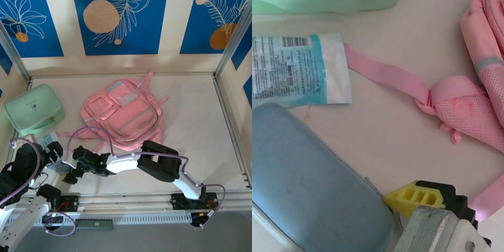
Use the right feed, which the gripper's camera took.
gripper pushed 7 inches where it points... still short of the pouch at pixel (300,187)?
no
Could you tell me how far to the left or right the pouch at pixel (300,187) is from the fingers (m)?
left 0.079
